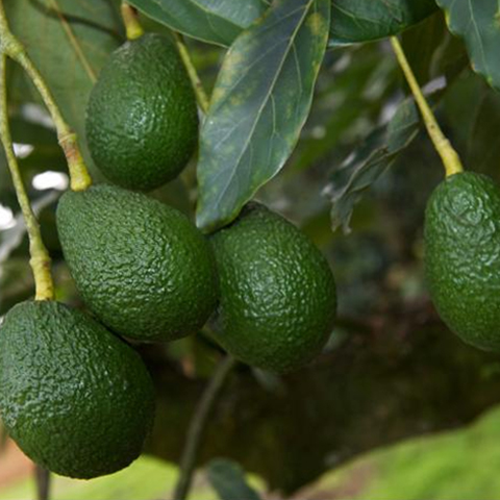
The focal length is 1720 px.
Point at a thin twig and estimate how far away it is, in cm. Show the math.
Pixel: (428, 116)
Edge pixels: (392, 38), (456, 173)
Size in pixels = sqrt((456 - 392)**2 + (173 - 38)**2) = 149 px
Real size ~ 8.6 cm
Depth = focal length * real size / size in pixels = 1720 * 8.6 / 149 = 99.3 cm
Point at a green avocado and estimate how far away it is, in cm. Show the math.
Pixel: (271, 293)
Edge pixels: (252, 203), (290, 370)
Size in pixels = sqrt((290 - 252)**2 + (370 - 203)**2) = 171 px
Real size ~ 9.6 cm
Depth = focal length * real size / size in pixels = 1720 * 9.6 / 171 = 96.6 cm
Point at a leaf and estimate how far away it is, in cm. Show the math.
Pixel: (370, 163)
Edge pixels: (331, 223), (415, 105)
Size in pixels = sqrt((415 - 331)**2 + (223 - 105)**2) = 145 px
Real size ~ 8.6 cm
Depth = focal length * real size / size in pixels = 1720 * 8.6 / 145 = 102.0 cm
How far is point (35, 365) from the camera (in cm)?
89.7
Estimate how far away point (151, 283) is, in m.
0.918
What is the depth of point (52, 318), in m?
0.911
